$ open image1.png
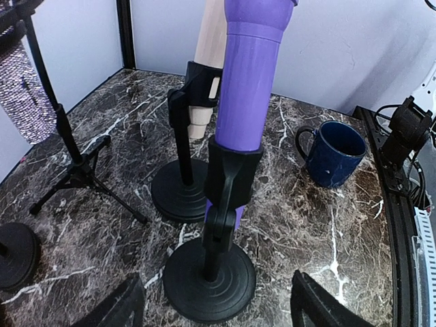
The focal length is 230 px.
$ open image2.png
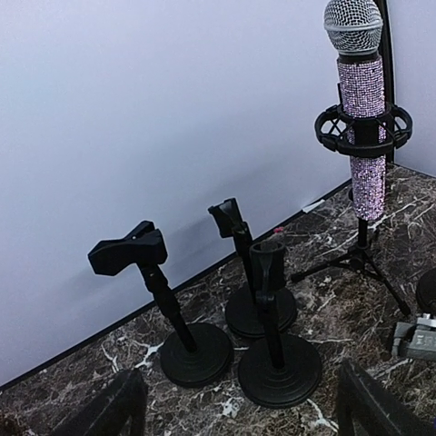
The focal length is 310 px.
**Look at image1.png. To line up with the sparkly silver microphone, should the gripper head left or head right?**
left

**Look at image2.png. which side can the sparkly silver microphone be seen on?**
right

